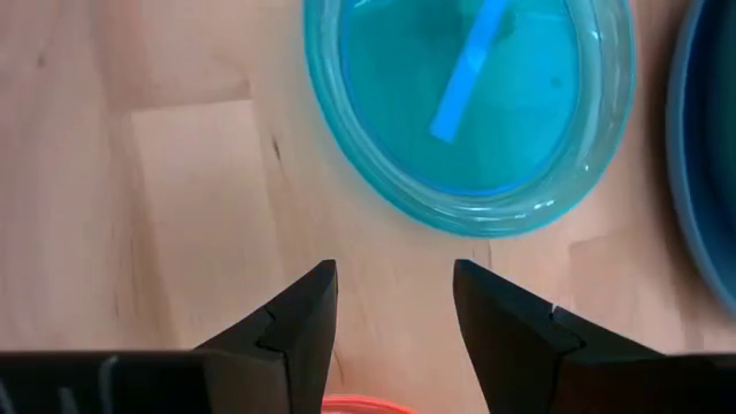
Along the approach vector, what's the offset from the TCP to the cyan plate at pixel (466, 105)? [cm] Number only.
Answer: 8.3
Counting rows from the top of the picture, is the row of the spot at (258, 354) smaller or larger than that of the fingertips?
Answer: Larger
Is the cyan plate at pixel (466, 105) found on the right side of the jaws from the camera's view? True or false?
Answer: True
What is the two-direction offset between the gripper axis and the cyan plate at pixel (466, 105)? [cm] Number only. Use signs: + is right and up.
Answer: (3.6, 4.0)
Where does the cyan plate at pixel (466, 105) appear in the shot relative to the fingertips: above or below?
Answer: Above
